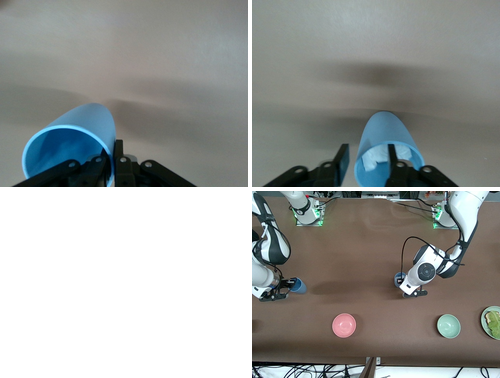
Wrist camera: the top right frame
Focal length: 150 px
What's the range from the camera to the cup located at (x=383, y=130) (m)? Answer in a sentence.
It's roughly 0.184 metres from the lens.
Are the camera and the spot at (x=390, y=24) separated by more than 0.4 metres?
no
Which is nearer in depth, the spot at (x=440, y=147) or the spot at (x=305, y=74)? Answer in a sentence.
The spot at (x=305, y=74) is nearer.
